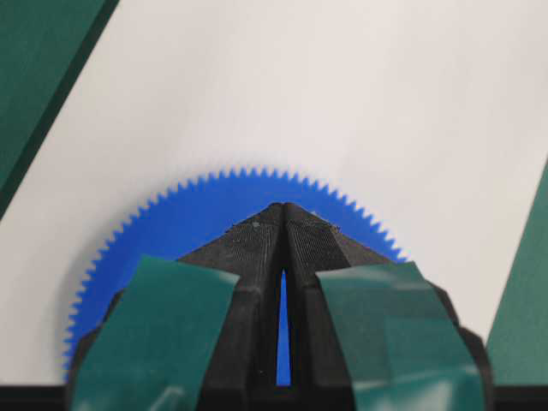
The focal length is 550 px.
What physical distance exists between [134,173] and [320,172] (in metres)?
0.082

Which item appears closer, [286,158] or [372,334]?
[372,334]

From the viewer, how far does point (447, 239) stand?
250mm

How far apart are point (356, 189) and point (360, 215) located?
0.012 metres

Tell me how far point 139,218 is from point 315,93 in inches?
3.78

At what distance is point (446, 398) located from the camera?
0.063 meters

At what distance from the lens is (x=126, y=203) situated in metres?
0.234

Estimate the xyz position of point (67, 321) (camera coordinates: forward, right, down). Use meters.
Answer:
(0.230, -0.083, 0.051)

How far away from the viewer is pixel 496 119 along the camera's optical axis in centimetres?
25.8

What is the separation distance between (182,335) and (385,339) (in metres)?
0.026

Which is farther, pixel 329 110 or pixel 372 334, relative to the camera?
pixel 329 110

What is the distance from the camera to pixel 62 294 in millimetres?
229

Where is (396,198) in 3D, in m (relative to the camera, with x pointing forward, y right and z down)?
(0.249, 0.060, -0.002)

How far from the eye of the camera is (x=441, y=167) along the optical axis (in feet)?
0.833

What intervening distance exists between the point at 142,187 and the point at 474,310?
0.161 metres

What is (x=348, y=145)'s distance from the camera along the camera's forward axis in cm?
24.8

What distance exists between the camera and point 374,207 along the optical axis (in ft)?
0.811

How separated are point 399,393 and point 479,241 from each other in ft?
0.690

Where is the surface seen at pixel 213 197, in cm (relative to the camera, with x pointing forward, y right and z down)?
(23.4, -2.2, -0.2)

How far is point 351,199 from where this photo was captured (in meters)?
0.246

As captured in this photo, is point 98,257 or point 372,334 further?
point 98,257
